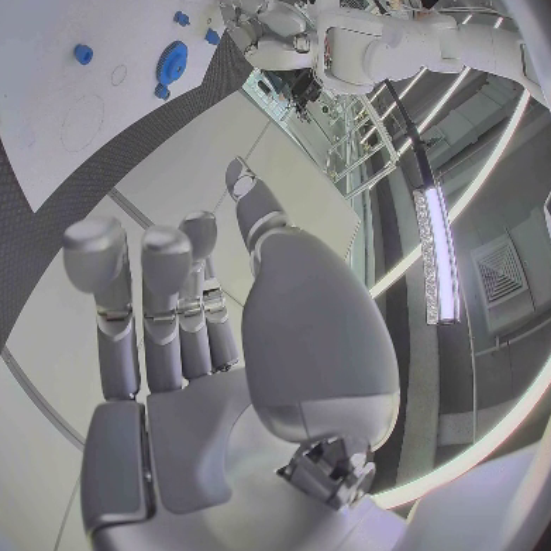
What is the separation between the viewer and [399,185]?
2616mm

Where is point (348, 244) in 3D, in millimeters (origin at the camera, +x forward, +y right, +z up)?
(1331, 532, 171)

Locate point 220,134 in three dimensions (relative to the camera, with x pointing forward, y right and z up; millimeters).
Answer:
(976, -311, 675)

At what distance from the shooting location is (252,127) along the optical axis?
103.6 cm

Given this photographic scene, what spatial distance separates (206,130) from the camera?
3.098 feet

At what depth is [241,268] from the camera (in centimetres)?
104.1

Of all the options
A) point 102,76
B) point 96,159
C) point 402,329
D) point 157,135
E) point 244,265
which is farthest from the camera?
point 402,329

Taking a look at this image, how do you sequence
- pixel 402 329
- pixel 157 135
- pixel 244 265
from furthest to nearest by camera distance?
pixel 402 329 → pixel 244 265 → pixel 157 135

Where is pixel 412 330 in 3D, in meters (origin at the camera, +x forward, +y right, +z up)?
(1.896, 1.581, -0.519)

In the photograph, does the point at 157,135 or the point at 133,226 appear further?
the point at 133,226

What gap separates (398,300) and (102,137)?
2.726 metres

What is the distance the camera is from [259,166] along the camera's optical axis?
1.104m

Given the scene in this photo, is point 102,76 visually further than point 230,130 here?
No

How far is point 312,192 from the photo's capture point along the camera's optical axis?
1210 mm

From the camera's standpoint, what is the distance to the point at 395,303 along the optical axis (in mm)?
2197

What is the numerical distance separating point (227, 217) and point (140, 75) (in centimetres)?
89.2

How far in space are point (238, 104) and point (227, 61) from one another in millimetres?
821

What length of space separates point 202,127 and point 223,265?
68.3 cm

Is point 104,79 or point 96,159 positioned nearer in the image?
point 104,79

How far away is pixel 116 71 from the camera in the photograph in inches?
3.78

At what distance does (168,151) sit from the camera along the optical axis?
0.878m

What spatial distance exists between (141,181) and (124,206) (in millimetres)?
149

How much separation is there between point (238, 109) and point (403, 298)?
2396 millimetres
